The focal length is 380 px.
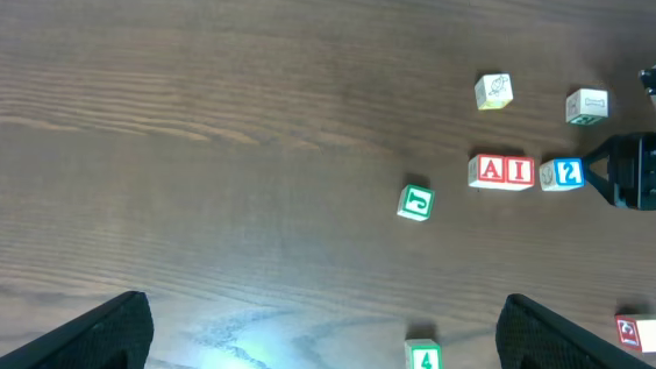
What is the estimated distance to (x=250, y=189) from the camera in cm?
43.5

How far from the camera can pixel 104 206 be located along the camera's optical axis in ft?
1.420

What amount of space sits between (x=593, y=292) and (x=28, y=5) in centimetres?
77.3

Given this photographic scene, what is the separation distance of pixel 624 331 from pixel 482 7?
39.9 cm

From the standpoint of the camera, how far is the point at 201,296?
1.354 feet

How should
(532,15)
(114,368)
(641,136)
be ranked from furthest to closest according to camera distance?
(532,15), (641,136), (114,368)

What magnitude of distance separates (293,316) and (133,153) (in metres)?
0.267

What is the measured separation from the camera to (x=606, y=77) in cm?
45.5

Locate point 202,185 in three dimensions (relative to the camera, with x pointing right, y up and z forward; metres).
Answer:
(-0.145, -0.001, 0.436)

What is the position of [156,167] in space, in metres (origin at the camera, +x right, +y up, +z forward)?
(-0.202, 0.021, 0.441)

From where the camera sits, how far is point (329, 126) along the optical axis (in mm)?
448

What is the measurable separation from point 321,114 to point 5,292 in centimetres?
41.1

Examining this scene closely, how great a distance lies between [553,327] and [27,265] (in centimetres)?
52.2

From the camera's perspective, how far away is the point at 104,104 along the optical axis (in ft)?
1.499

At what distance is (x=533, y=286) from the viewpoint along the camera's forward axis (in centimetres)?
41.1

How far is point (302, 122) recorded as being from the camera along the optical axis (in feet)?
1.473

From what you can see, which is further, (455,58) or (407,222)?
(455,58)

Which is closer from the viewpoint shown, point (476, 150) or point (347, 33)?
point (476, 150)

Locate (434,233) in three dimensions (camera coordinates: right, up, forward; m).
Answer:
(0.118, -0.054, 0.423)

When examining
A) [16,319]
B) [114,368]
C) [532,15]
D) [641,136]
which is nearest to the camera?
[114,368]

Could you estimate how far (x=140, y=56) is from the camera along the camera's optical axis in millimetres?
469

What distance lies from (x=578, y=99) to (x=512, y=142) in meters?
0.083

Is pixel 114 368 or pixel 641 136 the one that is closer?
pixel 114 368
